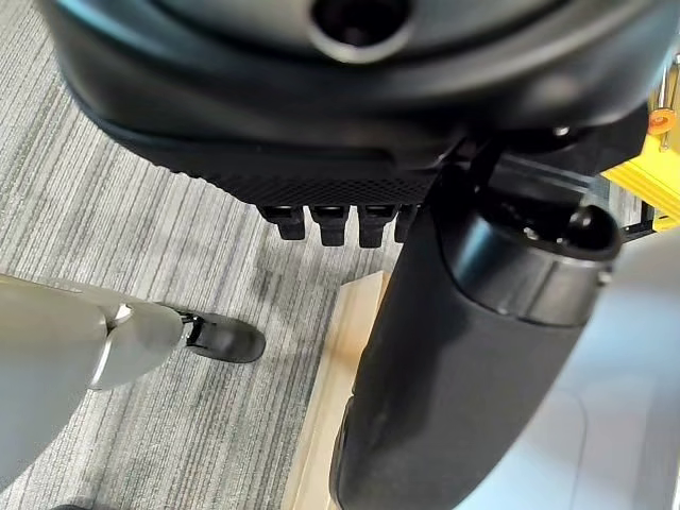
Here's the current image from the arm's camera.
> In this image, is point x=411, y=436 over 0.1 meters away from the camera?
nope
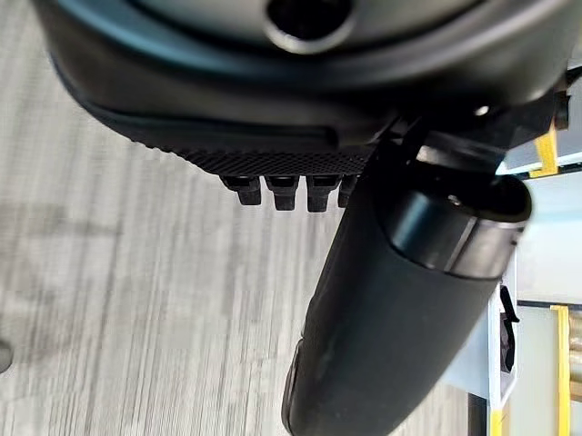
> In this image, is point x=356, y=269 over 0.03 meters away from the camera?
yep
